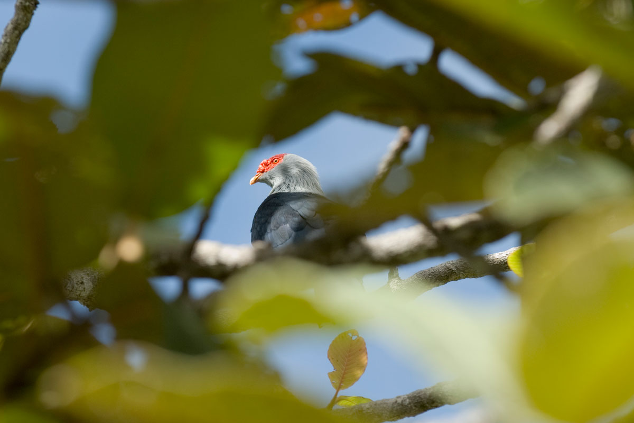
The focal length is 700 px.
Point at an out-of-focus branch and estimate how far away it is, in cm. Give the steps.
Pixel: (449, 273)
Edges: (381, 290), (517, 248)
Size in the image = √((517 - 381)² + (290 - 248)²) = 142 px
Physical size ≈ 16.6 cm
Distance from the camera = focal length · physical size / size in the image = 700 · 16.6 / 142 = 81.8 cm
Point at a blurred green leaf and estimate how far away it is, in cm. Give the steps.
Pixel: (374, 97)
Edges: (281, 97), (511, 110)
Size in the image = √((511 - 281)² + (110 - 97)²) = 230 px
Physical size ≈ 15.1 cm
Distance from the camera = focal length · physical size / size in the image = 700 · 15.1 / 230 = 46.0 cm
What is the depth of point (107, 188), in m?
0.420
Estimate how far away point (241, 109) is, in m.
0.417
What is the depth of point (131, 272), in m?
0.423
